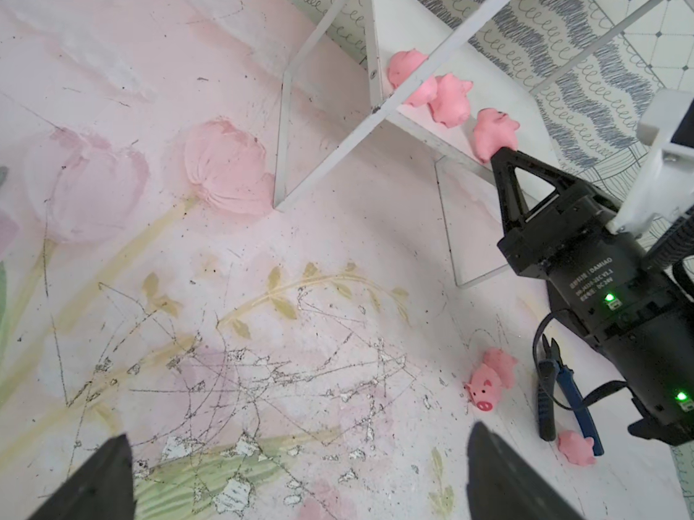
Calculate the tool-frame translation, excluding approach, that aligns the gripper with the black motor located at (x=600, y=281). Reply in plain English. Go 18.9 cm to the right and 6.1 cm down.
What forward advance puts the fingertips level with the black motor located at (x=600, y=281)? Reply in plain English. 15.7 cm ahead.
